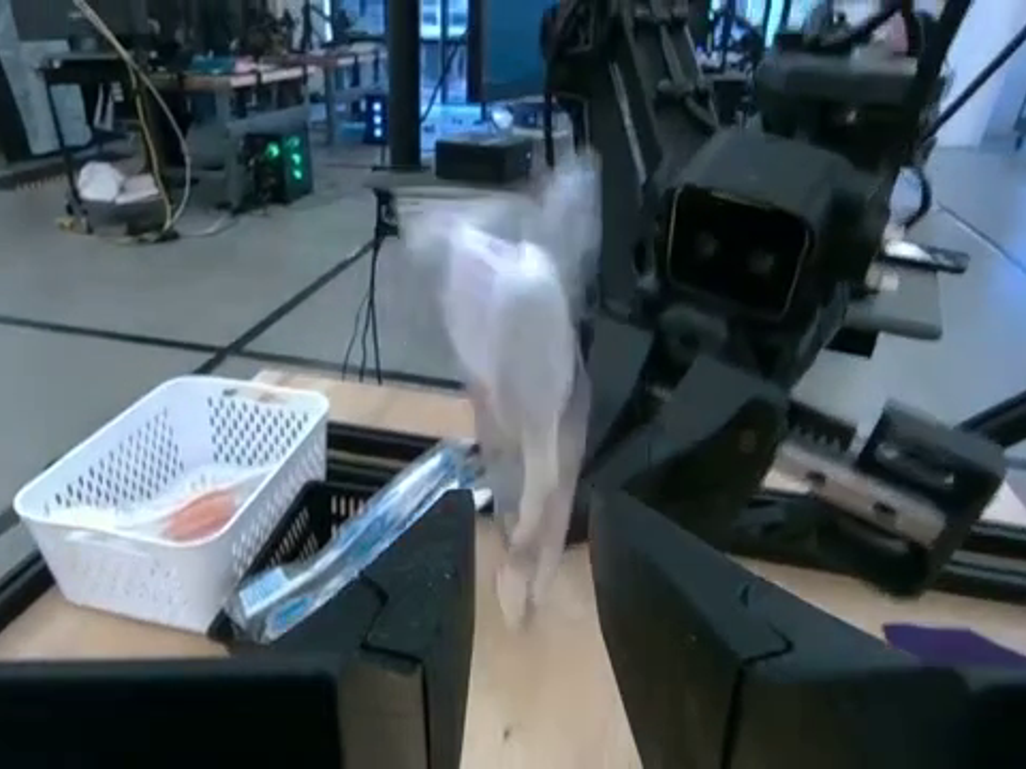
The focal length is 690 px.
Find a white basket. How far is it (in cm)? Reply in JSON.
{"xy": [208, 419], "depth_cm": 58.7}
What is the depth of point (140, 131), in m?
4.08
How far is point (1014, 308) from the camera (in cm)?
314.4
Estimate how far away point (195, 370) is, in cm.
261.4
